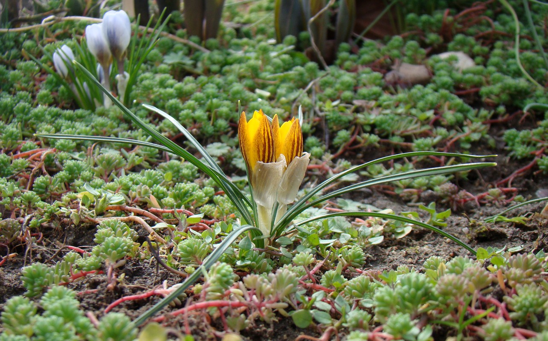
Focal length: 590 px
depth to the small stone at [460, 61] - 22 inches
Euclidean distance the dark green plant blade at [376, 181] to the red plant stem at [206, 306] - 4 inches
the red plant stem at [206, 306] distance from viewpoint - 10 inches
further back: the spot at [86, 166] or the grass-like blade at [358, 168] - the spot at [86, 166]
